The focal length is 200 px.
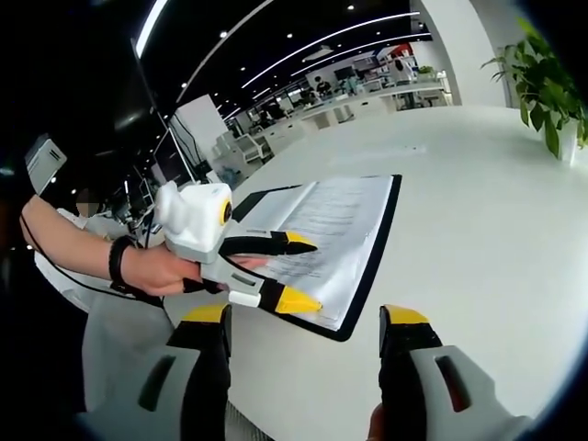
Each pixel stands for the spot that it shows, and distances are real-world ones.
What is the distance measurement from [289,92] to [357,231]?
580.2cm

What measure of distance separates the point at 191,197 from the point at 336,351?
0.201 metres

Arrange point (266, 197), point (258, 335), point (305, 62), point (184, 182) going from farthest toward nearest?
point (305, 62), point (184, 182), point (266, 197), point (258, 335)

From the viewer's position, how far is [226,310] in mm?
94

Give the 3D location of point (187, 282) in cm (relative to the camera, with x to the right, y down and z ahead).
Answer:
(-13.6, 6.9, 19.7)

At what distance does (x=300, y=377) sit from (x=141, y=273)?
21.4 centimetres

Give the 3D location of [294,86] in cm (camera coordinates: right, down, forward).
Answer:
(-20.4, -396.7, 456.1)

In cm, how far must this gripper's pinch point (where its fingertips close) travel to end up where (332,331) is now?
7.5

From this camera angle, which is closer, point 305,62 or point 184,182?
point 184,182

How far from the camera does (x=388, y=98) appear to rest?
209.8 centimetres

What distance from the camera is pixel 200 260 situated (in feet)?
0.559

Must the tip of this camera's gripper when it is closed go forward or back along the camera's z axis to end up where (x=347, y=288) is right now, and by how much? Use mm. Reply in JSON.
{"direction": "forward", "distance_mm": 76}

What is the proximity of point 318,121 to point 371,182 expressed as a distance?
2.943 metres

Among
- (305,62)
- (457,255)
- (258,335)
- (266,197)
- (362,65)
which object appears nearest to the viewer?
(457,255)

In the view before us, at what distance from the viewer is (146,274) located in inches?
6.75

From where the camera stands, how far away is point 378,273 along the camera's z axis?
0.207 m

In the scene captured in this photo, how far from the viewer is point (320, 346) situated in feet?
0.553

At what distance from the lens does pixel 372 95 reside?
2.013 meters

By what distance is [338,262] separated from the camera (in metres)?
0.236

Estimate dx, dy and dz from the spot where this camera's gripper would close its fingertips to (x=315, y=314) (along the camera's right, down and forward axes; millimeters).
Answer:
(11, 35, 67)

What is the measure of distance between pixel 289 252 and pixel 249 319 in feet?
0.359

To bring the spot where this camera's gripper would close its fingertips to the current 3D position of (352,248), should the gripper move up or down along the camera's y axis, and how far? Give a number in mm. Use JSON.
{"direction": "up", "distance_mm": 31}

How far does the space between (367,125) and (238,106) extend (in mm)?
5279

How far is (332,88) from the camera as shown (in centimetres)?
455.2

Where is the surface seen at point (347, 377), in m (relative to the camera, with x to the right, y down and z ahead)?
(0.042, 0.137, 0.131)

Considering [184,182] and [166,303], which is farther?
[184,182]

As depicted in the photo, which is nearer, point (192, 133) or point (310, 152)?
point (310, 152)
